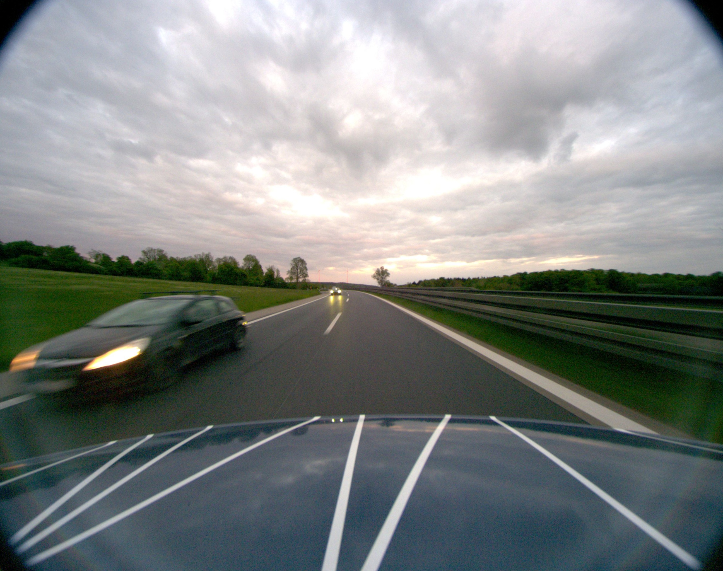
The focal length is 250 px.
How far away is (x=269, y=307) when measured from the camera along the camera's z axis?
21.2 m

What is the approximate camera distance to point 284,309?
19476 mm

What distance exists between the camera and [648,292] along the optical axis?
1476 centimetres

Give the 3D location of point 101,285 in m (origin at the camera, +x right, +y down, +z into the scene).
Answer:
(-39.32, -0.43, 38.23)

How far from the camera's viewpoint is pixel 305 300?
29856 millimetres

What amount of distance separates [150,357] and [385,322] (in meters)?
8.60

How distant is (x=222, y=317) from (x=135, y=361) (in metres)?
2.26

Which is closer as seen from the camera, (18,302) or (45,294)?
(18,302)

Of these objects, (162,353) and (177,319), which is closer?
(162,353)

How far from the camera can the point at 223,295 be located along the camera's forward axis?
3837cm

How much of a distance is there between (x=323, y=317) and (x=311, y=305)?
9.40 metres

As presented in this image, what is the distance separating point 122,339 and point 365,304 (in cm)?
1832

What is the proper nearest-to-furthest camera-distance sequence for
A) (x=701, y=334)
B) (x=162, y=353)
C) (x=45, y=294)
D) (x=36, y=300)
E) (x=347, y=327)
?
(x=701, y=334), (x=162, y=353), (x=347, y=327), (x=36, y=300), (x=45, y=294)

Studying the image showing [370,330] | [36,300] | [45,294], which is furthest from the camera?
[45,294]

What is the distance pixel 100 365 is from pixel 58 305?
2439 centimetres

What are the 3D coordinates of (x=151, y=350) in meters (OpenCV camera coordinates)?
(-3.27, 0.96, 3.93)

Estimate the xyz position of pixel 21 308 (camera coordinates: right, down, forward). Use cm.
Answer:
(-2200, 128, 1634)

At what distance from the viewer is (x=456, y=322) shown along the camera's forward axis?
397 inches

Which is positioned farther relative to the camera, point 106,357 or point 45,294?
point 45,294

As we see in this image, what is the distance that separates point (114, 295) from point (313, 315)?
26469 mm

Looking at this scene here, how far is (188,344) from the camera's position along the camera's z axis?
4.55 metres

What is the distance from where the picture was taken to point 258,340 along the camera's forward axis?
8183 mm

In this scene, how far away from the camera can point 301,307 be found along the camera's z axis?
20.1 meters
